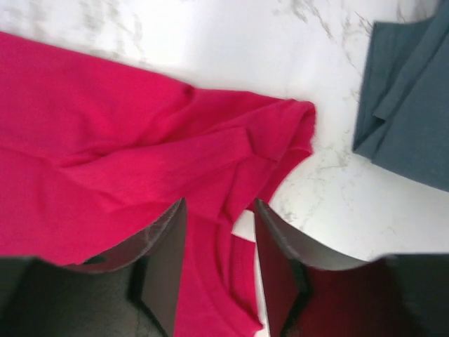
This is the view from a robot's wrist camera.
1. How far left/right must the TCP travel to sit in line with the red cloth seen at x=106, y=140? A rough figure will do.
Left by 11 cm.
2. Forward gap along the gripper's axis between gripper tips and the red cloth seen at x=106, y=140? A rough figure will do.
11 cm.
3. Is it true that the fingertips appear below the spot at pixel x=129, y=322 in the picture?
No.
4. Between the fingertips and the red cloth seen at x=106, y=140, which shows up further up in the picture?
The red cloth seen at x=106, y=140.
